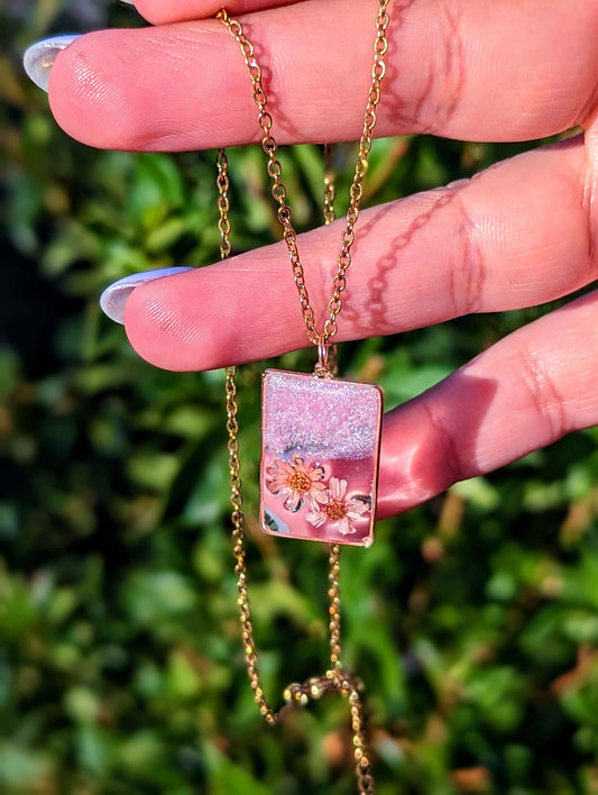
What depth would a depth sensor at the camera report for the rectangular pendant at 320,457? -> around 19.6 centimeters
What depth would a depth sensor at the camera report for the small pink flower at 339,509? -> around 19.6 centimeters
Judging by the image, how wide do you think the rectangular pendant at 320,457 is? -> around 1.7 centimeters
How much length does the rectangular pendant at 320,457 have? -> around 2.4 centimeters
